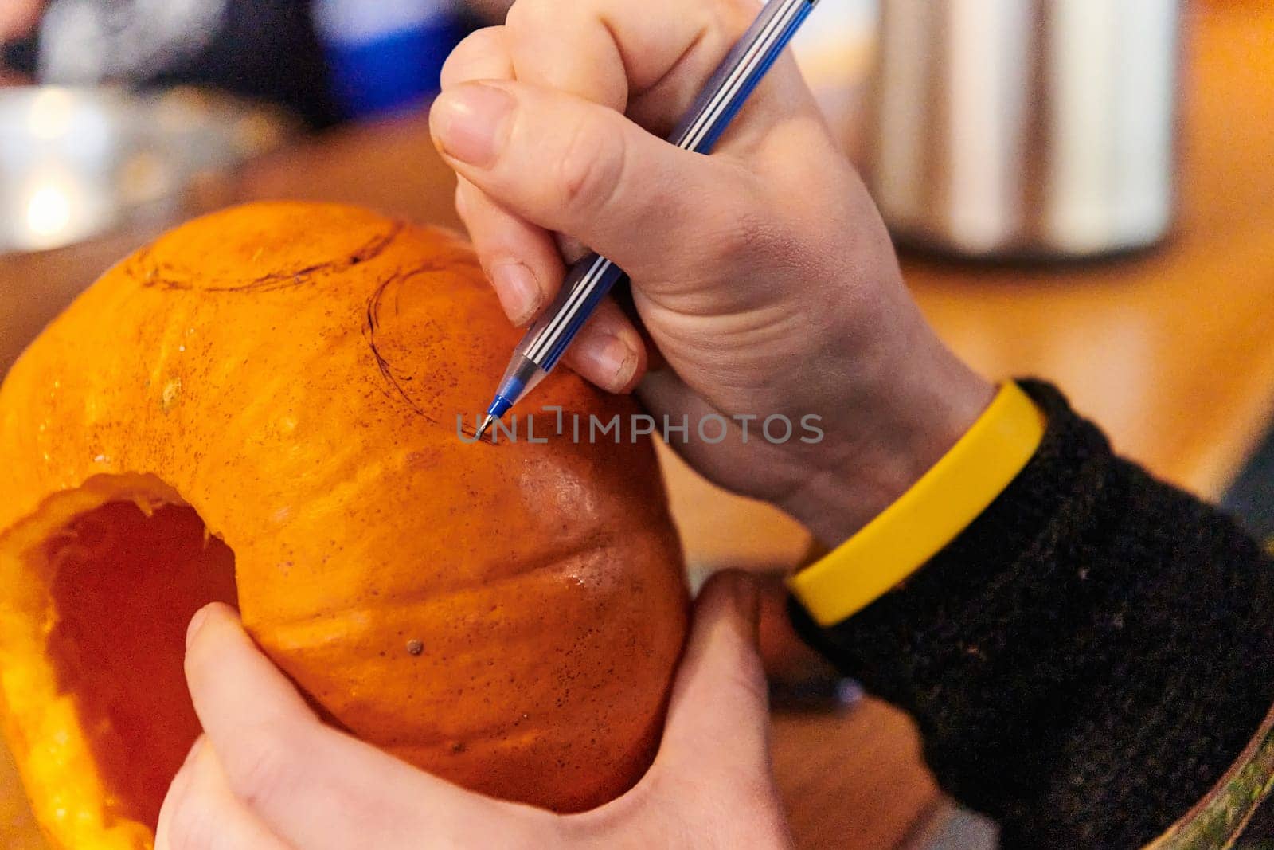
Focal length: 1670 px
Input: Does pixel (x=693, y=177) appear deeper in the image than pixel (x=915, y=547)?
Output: No
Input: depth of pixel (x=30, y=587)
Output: 311 mm
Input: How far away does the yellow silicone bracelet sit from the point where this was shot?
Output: 341 mm
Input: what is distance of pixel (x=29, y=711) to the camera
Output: 309 mm
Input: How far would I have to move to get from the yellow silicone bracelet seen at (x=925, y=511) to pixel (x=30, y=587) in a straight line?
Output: 175 mm
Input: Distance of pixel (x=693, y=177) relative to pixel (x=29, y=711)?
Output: 157 mm
